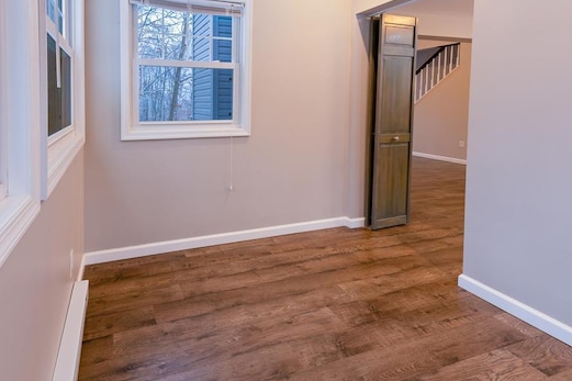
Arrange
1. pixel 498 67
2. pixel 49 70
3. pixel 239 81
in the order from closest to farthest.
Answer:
pixel 49 70, pixel 498 67, pixel 239 81

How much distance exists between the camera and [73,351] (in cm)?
196

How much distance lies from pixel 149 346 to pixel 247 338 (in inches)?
18.1

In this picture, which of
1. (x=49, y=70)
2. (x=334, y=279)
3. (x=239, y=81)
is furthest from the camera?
(x=239, y=81)

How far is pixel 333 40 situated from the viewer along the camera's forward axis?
414cm

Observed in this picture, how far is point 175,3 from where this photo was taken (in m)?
3.55

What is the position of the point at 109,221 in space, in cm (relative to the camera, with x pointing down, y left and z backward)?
(22, 127, -354)

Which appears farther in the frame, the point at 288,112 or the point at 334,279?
the point at 288,112

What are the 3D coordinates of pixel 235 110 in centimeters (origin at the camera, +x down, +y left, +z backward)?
(-65, 40, -391)

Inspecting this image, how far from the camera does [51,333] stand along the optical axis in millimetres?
1742

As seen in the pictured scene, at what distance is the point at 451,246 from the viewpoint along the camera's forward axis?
3.91m

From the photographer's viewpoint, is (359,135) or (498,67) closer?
(498,67)

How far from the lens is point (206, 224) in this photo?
3887 mm

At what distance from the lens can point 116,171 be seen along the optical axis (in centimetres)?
352

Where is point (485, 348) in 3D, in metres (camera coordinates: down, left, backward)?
(0.75, -0.95, -2.26)

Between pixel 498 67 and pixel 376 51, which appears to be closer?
pixel 498 67

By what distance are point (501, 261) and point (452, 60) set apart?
26.0 feet

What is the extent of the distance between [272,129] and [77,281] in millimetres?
1897

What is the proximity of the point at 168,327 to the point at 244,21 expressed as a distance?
7.84ft

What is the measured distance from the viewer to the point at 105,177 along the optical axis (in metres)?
3.49

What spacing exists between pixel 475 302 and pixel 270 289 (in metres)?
1.23

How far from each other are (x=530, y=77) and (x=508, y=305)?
1.24 metres

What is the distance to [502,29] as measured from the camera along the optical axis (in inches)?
101
